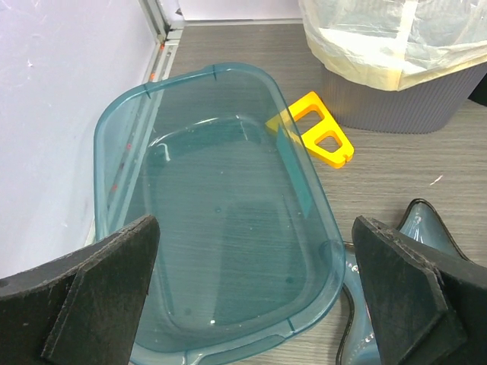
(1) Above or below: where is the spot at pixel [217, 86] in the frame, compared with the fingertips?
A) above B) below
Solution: A)
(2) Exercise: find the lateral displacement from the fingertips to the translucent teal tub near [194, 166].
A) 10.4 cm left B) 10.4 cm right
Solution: A)
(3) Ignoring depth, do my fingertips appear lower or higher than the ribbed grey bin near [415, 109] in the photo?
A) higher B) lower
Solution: B)
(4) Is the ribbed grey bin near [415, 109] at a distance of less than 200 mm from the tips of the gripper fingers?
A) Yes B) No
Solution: B)
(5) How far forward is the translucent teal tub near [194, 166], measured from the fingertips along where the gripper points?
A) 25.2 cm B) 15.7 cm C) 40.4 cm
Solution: A)
